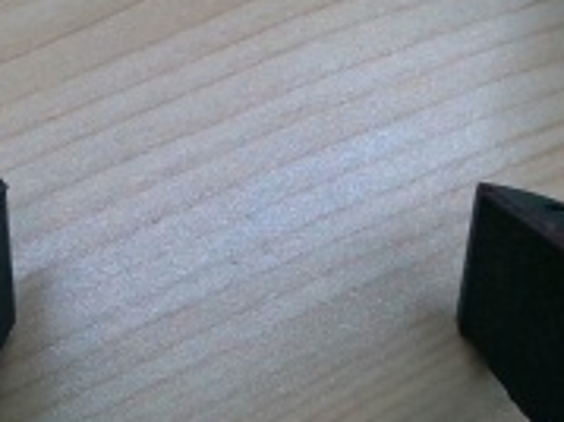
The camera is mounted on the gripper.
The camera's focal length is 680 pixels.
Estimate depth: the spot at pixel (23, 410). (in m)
0.094 m

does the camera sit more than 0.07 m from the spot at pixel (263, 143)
yep

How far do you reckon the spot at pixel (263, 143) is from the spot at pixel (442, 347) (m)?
0.044 m

